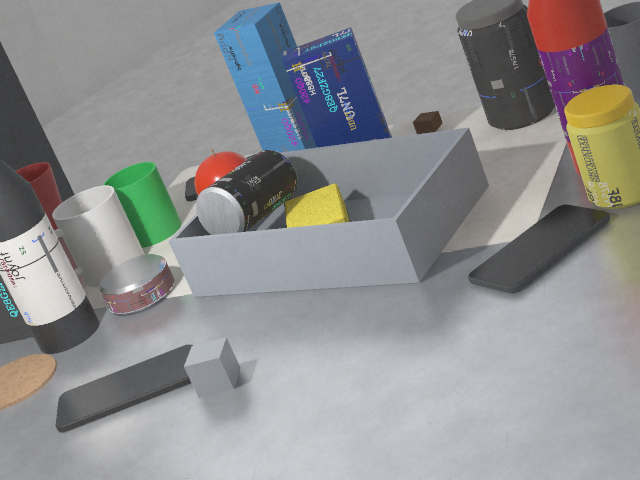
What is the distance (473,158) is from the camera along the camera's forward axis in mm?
1551

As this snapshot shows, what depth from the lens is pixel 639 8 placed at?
5.449ft

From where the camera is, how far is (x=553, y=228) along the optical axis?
141.5 centimetres

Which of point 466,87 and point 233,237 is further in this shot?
point 466,87

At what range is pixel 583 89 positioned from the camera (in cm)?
145.4

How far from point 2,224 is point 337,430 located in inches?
19.73

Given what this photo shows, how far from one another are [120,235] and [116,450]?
0.42 m

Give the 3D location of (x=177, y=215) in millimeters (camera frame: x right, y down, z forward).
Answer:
(-185, -32, 1806)

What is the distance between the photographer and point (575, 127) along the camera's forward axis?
1.40 metres

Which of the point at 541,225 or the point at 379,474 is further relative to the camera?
the point at 541,225

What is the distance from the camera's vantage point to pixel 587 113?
1379mm

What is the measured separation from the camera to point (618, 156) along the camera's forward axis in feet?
4.55

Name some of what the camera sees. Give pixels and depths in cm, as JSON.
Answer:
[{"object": "mug", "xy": [146, 202], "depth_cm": 176.3}]

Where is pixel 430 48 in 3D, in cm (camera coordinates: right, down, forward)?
(32.8, -56.8, 413.2)

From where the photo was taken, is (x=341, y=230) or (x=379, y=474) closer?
(x=379, y=474)

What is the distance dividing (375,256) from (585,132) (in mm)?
247

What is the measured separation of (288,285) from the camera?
152.2cm

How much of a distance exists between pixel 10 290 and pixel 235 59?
0.40 metres
